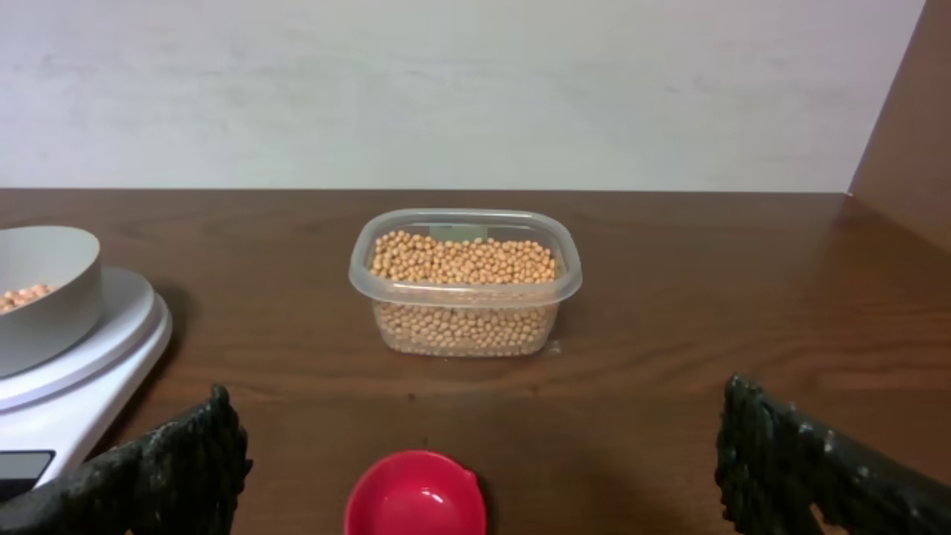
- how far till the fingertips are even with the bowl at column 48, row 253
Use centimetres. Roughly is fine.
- 22 centimetres
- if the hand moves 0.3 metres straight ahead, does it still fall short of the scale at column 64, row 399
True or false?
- False
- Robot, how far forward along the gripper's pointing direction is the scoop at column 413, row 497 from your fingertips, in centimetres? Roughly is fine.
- 10 centimetres
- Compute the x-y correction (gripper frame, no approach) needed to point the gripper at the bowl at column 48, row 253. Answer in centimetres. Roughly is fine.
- 29 centimetres left; 5 centimetres down
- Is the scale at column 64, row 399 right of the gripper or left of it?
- Left
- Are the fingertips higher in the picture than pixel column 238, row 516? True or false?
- True
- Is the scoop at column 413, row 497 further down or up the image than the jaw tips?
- Down
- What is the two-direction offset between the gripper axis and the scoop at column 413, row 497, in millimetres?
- 29 millimetres left; 133 millimetres down
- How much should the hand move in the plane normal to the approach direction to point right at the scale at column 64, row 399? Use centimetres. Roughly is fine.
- 23 centimetres left; 11 centimetres down
